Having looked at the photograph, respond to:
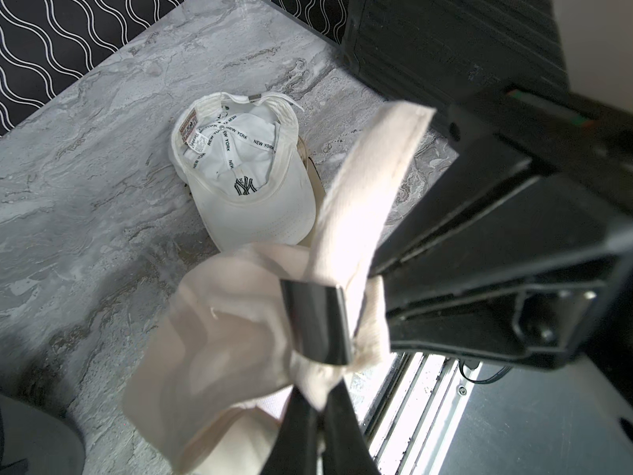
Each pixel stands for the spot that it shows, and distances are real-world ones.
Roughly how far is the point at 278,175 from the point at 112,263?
0.881ft

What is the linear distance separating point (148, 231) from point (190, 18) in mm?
429

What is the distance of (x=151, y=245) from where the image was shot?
404 mm

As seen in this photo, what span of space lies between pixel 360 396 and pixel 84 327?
382mm

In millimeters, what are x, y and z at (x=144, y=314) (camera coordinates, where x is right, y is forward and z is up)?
(-238, 380, -99)

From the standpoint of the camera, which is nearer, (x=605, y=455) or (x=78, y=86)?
(x=605, y=455)

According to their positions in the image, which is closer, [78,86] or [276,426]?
[276,426]

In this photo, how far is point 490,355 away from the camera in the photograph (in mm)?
86

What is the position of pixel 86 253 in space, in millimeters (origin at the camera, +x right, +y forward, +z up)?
(-334, 395, -21)

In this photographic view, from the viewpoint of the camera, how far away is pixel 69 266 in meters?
0.389

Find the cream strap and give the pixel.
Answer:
(359, 185)

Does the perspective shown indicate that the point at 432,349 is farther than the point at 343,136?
No

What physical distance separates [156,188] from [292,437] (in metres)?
0.457

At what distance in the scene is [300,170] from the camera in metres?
0.408

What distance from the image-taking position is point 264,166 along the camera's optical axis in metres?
0.426

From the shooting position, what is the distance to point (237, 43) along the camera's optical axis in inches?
20.44

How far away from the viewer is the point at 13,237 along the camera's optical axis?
39.5 cm

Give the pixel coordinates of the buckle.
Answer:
[315,324]

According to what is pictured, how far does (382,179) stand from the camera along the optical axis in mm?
68
